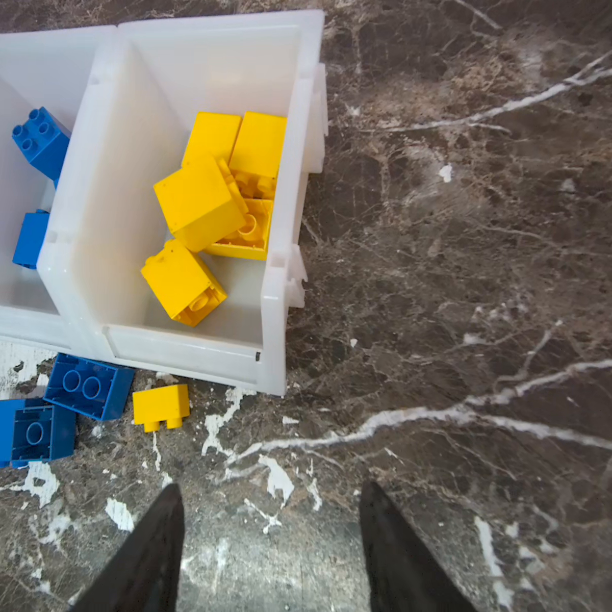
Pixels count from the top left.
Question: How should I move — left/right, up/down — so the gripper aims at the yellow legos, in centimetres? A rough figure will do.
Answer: Before approaching the yellow legos, the arm must first move 3 centimetres left and 5 centimetres up.

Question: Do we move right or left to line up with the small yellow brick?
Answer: The small yellow brick lies to the gripper's left.

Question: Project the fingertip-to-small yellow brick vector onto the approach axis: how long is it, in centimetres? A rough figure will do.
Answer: Only counting the approach direction, the small yellow brick is forward of the fingertip plane by 11 centimetres.

